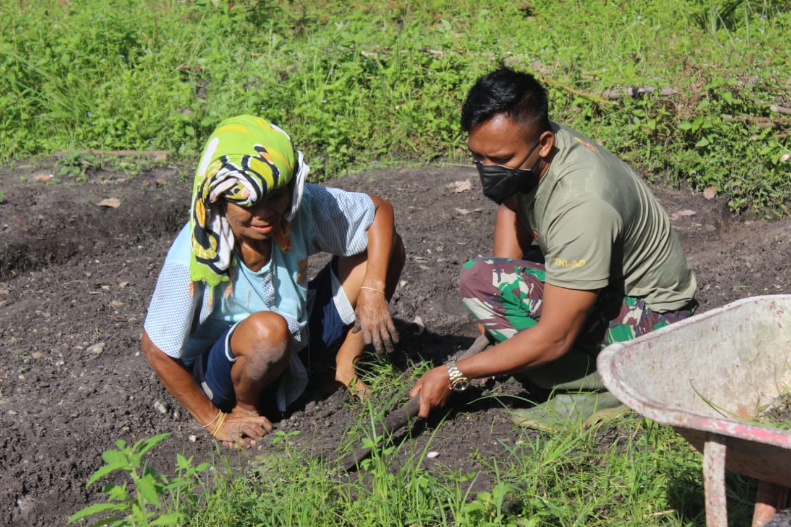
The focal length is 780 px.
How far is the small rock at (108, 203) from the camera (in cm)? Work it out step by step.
Edges: (97, 202), (120, 205)
Real size: about 14.7 cm
Size in pixels = sqrt((120 - 97)^2 + (205 - 202)^2) = 23 px
Depth = focal length * real size / size in pixels = 780 * 14.7 / 23 = 498.5 cm
